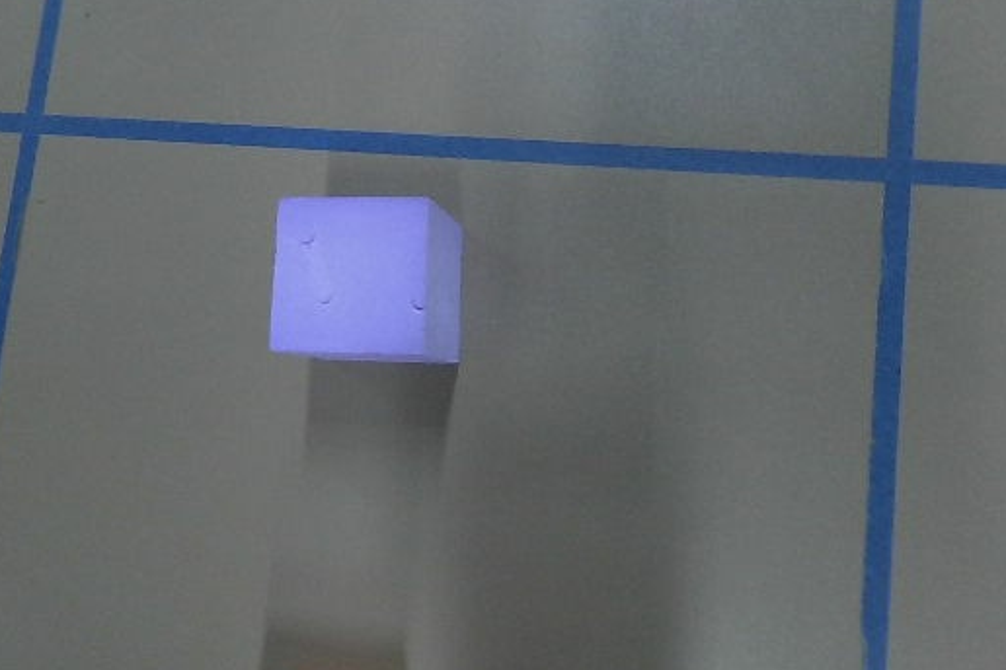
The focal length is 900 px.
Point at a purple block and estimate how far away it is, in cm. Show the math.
Location: (365, 269)
Endpoints: (276, 276), (459, 280)
Apparent size = sqrt((459 - 276)^2 + (280 - 276)^2) = 183 px
Actual size: about 7.6 cm
Distance from the camera = focal length * actual size / apparent size = 900 * 7.6 / 183 = 37.4 cm
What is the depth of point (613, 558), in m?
0.370
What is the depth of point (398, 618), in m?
0.382
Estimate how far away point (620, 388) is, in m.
0.378
